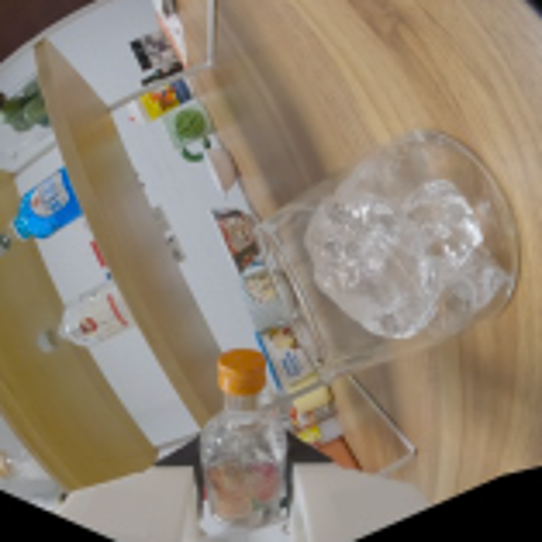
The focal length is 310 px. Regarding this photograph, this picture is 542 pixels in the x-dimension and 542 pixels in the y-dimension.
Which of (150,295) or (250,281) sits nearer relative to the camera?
(150,295)

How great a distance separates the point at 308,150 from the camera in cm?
22.2

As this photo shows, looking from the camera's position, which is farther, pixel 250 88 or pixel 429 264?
pixel 250 88

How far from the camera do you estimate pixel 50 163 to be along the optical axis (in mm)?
1670

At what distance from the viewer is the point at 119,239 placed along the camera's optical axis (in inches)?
6.80

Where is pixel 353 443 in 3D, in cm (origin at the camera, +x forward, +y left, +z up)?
(59.5, -20.3, -39.0)

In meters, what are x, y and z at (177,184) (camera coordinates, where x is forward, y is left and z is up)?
(1.887, 0.605, 0.585)

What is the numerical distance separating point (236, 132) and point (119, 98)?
195.4 cm

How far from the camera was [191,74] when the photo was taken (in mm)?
330

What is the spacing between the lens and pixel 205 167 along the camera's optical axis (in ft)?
6.26

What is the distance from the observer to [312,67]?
147 millimetres

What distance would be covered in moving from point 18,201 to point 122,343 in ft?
6.29

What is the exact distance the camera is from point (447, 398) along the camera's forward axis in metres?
0.16

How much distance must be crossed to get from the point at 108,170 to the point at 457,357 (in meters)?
0.27

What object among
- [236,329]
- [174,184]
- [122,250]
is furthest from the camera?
[236,329]

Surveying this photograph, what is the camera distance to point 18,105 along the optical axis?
0.13 m

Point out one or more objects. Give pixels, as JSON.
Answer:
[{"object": "clear acrylic stand", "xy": [378, 426]}, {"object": "glass", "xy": [405, 236]}, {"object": "wooden table", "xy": [419, 25]}]

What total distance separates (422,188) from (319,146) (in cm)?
13.6
